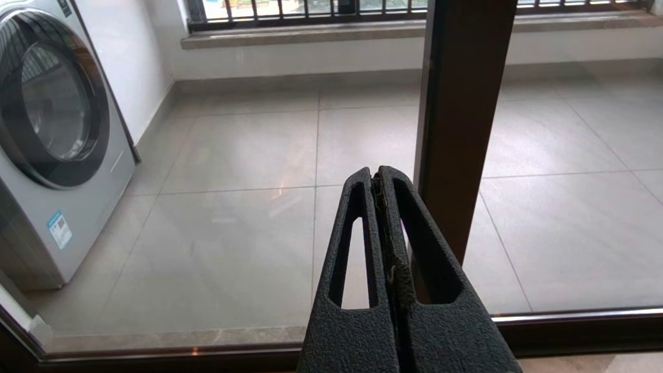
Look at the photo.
The spot at (43, 206) vs the spot at (508, 13): is the first one farther from the camera?
Answer: yes
Now find how far the spot at (88, 165) is from the spot at (142, 372). Roughly is fine. Tell me briefly.
Answer: Close to 67 cm.
How much further from the lens than the spot at (200, 320) is the spot at (88, 165)? Roughly is fine. Tell me briefly.
Answer: Around 21 cm, I think.
Please tell me the depth of the spot at (142, 372) as seen from the camera. Roughly is fine. Tell me briefly.
Answer: Estimated at 104 cm.
